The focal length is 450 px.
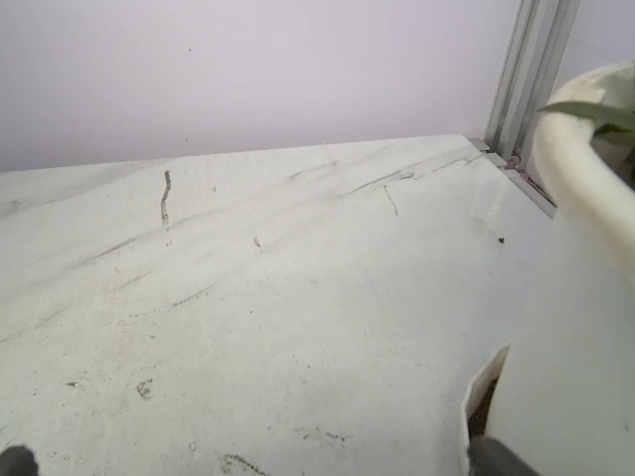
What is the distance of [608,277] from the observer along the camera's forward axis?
11.1cm

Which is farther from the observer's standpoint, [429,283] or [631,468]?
[429,283]

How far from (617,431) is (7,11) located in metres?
0.414

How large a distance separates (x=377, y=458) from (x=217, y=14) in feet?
1.036

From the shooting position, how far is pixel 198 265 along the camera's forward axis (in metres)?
0.287

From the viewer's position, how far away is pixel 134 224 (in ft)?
1.025

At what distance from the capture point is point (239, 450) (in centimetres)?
20.2

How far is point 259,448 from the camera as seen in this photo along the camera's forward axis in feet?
0.670

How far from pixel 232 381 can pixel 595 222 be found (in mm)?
173

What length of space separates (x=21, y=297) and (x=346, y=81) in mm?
311

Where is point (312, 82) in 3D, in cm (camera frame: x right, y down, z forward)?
(-0.7, -13.3, 40.6)

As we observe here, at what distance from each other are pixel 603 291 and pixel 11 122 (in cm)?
41.9

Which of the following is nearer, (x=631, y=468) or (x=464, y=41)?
(x=631, y=468)

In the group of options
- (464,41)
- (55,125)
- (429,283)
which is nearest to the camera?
(429,283)

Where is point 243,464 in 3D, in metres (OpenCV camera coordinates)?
(-0.034, 0.091, 0.198)

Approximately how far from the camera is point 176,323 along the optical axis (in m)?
0.250

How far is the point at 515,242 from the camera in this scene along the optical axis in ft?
1.084

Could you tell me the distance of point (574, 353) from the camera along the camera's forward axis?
0.132 metres

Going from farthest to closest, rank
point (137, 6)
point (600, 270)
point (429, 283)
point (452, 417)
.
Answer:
1. point (137, 6)
2. point (429, 283)
3. point (452, 417)
4. point (600, 270)

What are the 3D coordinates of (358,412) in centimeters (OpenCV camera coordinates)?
(1.7, 7.6, 22.3)

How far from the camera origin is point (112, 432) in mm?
200

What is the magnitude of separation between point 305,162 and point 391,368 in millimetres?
200

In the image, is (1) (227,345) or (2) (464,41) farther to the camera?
(2) (464,41)
